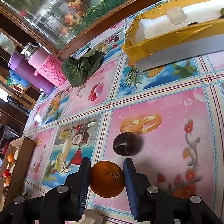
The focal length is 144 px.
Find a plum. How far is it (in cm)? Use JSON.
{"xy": [126, 144], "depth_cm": 13.9}
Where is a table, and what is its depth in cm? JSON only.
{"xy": [166, 126], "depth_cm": 13.8}
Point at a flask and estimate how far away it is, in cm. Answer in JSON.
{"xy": [51, 68], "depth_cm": 42.1}
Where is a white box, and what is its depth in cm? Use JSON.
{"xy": [196, 33], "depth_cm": 11.5}
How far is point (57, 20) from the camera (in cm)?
108.0
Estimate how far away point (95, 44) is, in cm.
43.2
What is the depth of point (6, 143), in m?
3.630
